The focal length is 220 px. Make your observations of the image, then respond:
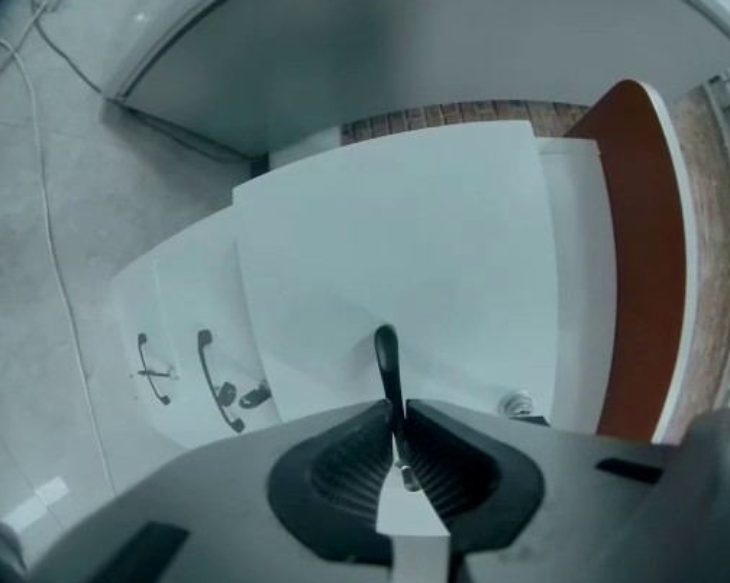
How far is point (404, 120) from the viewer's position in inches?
23.28

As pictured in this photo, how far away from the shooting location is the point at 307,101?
46.4 cm

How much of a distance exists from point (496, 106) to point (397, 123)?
1.097 feet

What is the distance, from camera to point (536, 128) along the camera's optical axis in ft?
1.548

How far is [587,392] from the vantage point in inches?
4.43

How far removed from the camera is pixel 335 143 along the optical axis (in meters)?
0.652

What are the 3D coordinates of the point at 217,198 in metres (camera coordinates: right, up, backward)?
(-0.456, 0.279, -0.588)

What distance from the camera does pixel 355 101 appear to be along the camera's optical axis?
19.18 inches

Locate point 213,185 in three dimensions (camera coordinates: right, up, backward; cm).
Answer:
(-46.7, 31.5, -57.0)

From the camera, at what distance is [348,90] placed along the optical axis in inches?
17.18

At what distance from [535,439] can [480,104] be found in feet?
2.824

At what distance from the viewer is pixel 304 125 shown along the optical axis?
572 millimetres

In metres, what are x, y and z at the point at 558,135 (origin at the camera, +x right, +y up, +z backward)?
(0.610, 0.519, -0.450)

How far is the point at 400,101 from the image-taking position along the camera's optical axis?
19.52 inches
